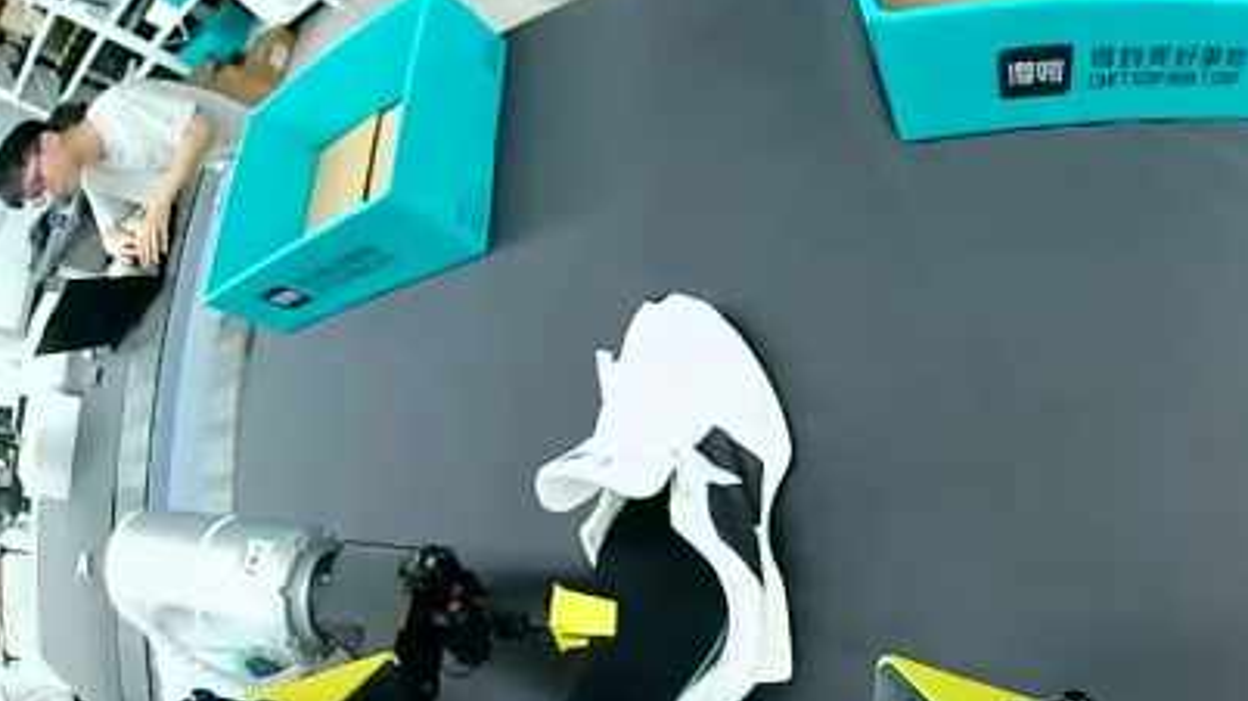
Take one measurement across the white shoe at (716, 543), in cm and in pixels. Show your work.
Actual size ≈ 24.8 cm
Edges: (601, 352), (790, 666)
Size in pixels = √((790 - 601)² + (666 - 352)²) = 366 px
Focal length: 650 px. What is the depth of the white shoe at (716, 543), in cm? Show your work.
Distance from the camera = focal length · actual size / size in pixels = 650 · 24.8 / 366 = 44.0 cm
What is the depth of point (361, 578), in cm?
36.5
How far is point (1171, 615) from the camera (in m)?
0.31
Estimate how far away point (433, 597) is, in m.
0.36
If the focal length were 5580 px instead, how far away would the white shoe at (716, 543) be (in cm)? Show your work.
Distance from the camera = focal length · actual size / size in pixels = 5580 · 24.8 / 366 = 378.1 cm
